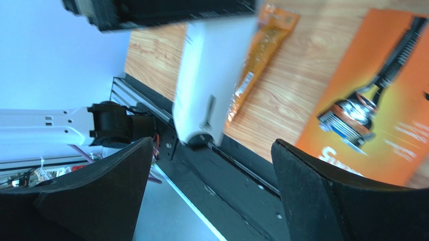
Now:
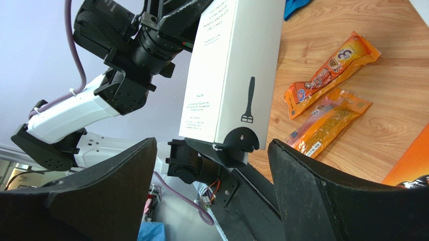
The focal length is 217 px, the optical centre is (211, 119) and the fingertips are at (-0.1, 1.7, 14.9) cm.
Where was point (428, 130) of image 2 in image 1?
[358, 38]
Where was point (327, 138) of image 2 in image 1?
[258, 66]
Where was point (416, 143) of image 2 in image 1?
[347, 55]
